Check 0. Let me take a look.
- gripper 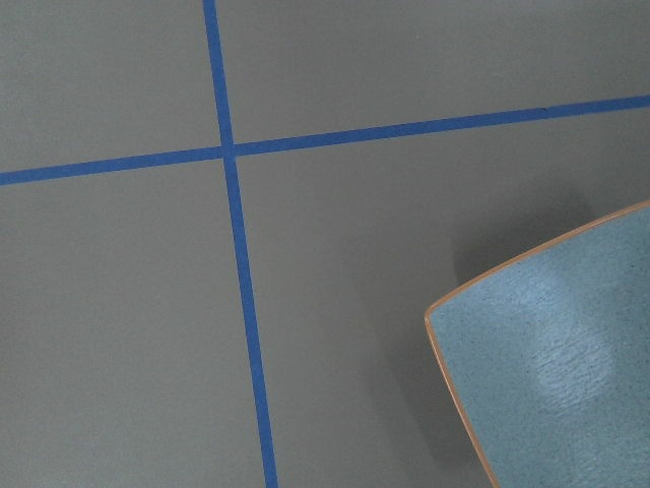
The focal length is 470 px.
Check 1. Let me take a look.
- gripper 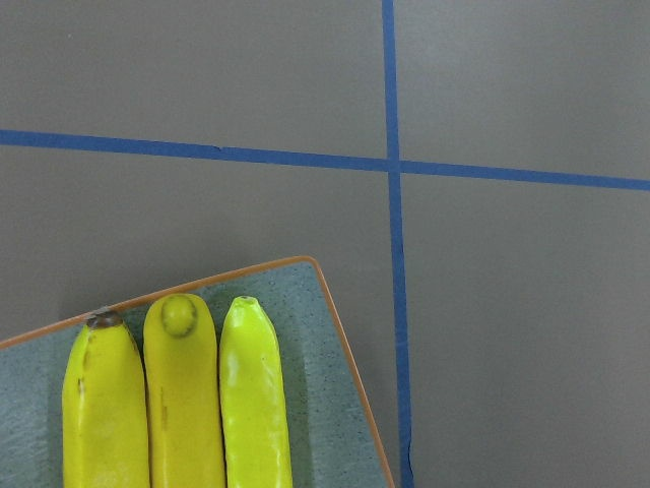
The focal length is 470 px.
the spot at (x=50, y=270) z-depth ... 30 centimeters.
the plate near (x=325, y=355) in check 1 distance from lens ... 28 centimeters.
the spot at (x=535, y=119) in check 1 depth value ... 41 centimeters.
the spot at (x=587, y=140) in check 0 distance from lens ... 40 centimeters.
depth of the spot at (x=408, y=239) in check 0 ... 40 centimeters.
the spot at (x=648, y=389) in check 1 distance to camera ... 41 centimeters.
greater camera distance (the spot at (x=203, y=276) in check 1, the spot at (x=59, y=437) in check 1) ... The spot at (x=203, y=276) in check 1.
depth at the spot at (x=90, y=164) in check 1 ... 31 centimeters.
